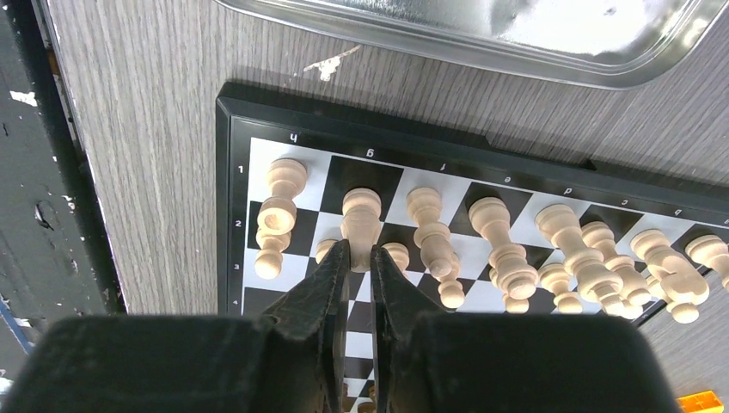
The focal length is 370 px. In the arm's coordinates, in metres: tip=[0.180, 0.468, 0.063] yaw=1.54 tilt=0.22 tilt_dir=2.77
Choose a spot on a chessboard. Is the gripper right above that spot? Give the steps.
Chessboard: at (225, 172)
Where the gripper would land: (353, 184)
Gap right in the image ≈ -0.055 m
Gap up in the image ≈ 0.019 m
Image right, in the arm's axes = (cos(yaw), sin(yaw)) = (cos(1.54), sin(1.54)) = (0.031, 1.000)
Image up, in the arm's axes = (-sin(yaw), cos(yaw)) = (-1.000, 0.031)
Move = gap right × image right + gap up × image up = -0.055 × (0.031, 1.000) + 0.019 × (-1.000, 0.031) = (-0.021, -0.054) m
Goal = tip + move = (0.180, 0.468) + (-0.021, -0.054) = (0.159, 0.414) m
Distance to move = √((-0.021)² + (-0.054)²) = 0.058 m
Lined up (within 0.02 m)? 0.058 ≥ 0.02, so no
